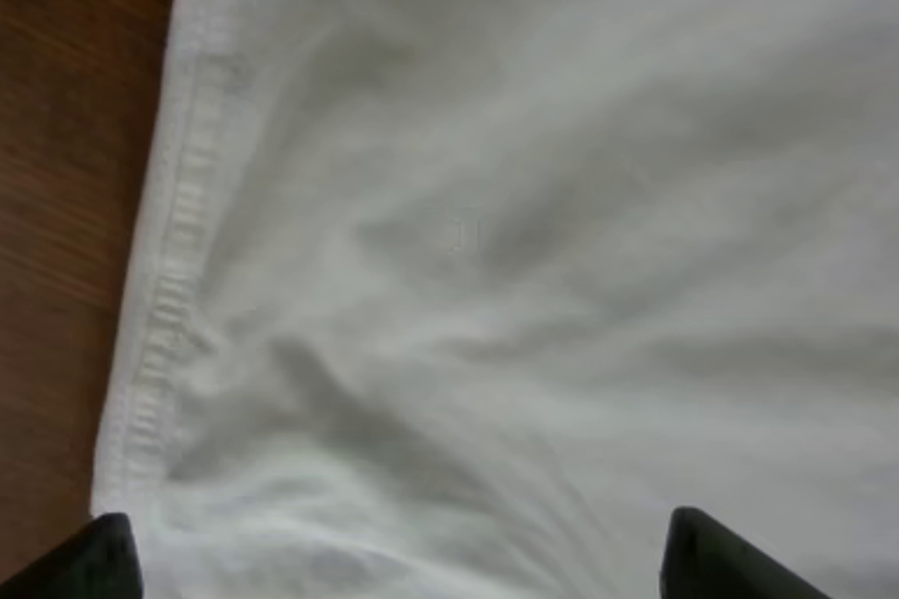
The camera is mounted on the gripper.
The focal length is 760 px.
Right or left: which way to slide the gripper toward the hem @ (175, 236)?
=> Left.
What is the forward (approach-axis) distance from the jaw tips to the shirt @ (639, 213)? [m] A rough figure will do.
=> 0.07 m.
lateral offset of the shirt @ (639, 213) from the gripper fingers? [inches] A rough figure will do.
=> 2 in right.
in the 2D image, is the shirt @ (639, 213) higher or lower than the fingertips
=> Higher.
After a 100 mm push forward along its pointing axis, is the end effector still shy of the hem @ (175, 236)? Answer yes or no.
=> No.
